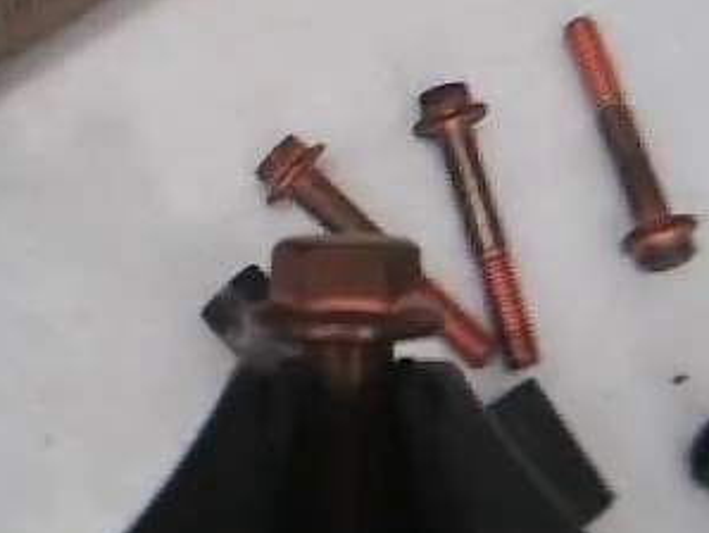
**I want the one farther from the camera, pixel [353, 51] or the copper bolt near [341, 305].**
Looks like pixel [353, 51].

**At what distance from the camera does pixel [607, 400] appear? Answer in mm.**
Roughly 293 millimetres from the viewpoint.

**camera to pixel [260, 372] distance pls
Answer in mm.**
It's roughly 113 millimetres from the lens.

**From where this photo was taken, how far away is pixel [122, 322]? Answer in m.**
0.272 metres.

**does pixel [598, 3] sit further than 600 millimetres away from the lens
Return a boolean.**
False

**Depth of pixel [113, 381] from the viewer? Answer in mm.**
Approximately 268 millimetres.

